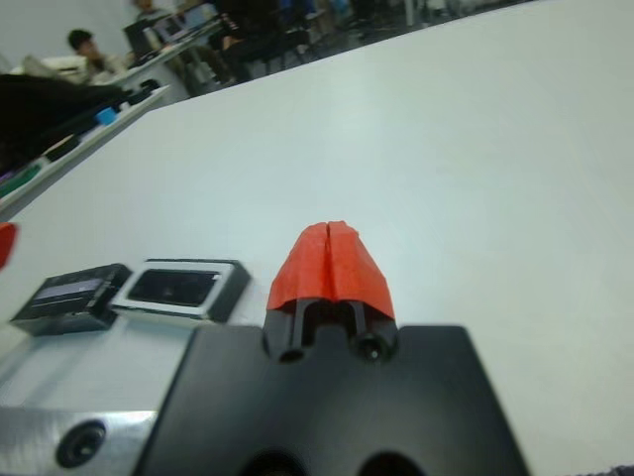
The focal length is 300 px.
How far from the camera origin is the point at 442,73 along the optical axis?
0.378m

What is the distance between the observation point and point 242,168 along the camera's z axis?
1.243ft

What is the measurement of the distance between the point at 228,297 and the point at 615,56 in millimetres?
437

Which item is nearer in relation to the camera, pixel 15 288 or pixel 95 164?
pixel 15 288

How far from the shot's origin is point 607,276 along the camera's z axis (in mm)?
142

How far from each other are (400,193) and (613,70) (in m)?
0.248

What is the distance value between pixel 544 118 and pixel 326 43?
3890 mm

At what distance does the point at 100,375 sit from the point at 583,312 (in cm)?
29.9

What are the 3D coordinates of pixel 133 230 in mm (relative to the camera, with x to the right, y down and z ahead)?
(-236, -32, 359)

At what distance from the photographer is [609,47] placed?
301mm

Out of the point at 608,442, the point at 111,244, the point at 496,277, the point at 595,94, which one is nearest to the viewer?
the point at 608,442

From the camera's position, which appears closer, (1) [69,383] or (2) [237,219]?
(1) [69,383]

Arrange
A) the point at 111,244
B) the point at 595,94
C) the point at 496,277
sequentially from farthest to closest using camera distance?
the point at 111,244 > the point at 595,94 > the point at 496,277

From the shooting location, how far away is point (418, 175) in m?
0.249

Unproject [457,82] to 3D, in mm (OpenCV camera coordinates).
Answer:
(154, -205, 347)

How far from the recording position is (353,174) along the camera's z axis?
28.3 cm

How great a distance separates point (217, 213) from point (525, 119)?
1.007ft

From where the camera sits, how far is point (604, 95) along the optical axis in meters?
0.245

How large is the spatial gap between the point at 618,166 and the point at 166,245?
0.380m

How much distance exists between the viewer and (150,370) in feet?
0.655

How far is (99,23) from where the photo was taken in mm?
2435

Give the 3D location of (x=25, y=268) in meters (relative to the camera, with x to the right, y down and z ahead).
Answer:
(-0.414, 0.016, 0.396)
